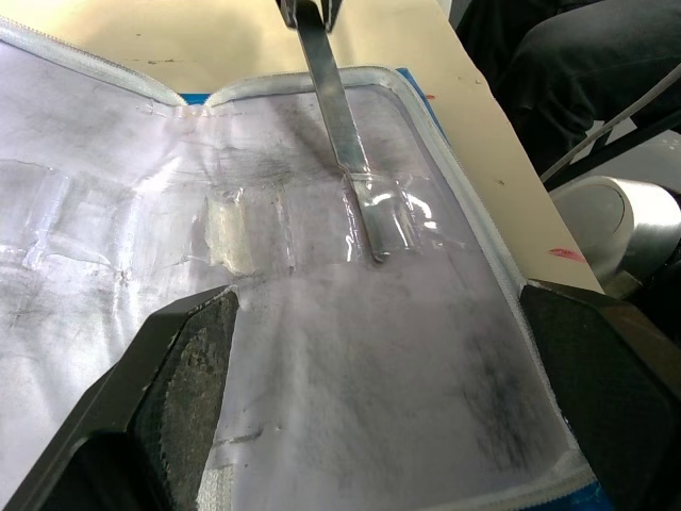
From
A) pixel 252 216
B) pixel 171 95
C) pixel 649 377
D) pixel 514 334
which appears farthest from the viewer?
pixel 171 95

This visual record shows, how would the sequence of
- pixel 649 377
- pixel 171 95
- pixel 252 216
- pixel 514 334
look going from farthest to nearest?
pixel 171 95 → pixel 252 216 → pixel 514 334 → pixel 649 377

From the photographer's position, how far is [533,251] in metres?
0.12

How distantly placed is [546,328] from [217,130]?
0.12 m

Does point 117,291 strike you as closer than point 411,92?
Yes

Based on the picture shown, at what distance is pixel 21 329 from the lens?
88 millimetres

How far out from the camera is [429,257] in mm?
114

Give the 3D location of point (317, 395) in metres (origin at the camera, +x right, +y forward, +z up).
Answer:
(-0.005, 0.089, -0.030)

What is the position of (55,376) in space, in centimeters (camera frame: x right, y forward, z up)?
(-5.8, 8.5, -2.5)

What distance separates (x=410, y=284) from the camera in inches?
4.25

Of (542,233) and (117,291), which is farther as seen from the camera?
(542,233)

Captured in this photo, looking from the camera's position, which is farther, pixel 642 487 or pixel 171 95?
pixel 171 95

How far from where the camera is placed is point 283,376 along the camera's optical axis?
0.300 ft

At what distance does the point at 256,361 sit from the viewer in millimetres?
93

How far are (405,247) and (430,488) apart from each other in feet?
0.19

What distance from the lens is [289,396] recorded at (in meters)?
0.09

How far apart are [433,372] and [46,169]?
0.374ft

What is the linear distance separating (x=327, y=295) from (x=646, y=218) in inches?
10.47

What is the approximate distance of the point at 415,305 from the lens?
0.10 m

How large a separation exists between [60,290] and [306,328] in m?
0.06

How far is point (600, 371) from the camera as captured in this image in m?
0.07

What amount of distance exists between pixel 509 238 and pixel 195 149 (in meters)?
0.10

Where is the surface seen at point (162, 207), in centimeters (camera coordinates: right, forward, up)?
(-5.0, 11.8, 1.3)
